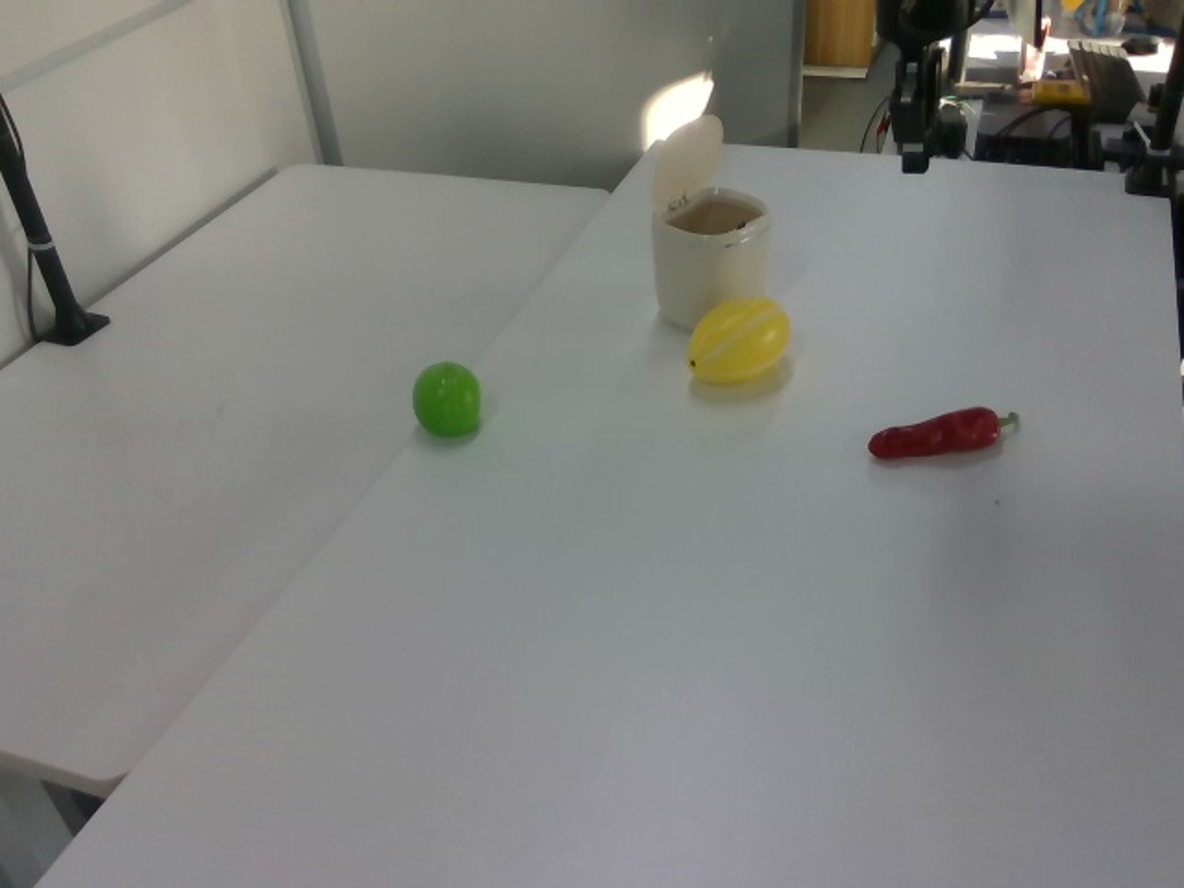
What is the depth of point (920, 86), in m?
0.955
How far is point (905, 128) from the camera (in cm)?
98.4
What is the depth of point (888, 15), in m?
0.932
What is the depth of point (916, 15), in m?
0.918
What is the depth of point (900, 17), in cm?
92.5
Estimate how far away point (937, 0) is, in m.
0.909
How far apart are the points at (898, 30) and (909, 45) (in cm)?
1.5
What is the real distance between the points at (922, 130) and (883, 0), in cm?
11.2
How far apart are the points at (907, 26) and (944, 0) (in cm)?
3.4
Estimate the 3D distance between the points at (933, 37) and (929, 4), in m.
0.028
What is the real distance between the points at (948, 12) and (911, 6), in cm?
3.1
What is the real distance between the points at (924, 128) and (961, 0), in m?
0.105
